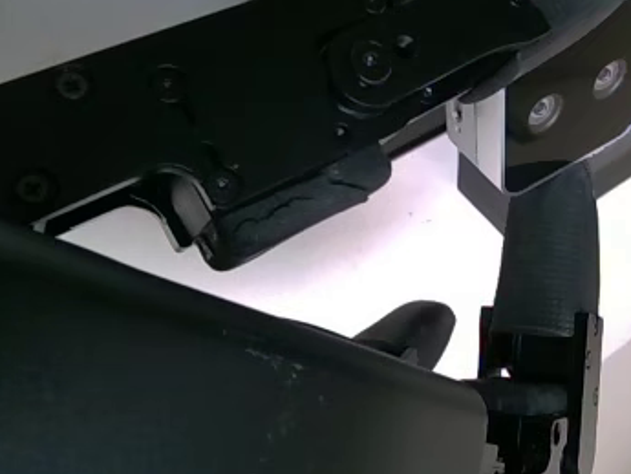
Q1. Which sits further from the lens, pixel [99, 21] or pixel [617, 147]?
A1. Pixel [617, 147].

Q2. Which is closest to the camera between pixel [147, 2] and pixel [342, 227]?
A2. Pixel [147, 2].

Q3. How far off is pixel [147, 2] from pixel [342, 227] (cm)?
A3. About 12.7 cm.

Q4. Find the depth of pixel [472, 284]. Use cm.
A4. About 37.8 cm.

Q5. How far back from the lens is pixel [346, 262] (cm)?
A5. About 29.1 cm.

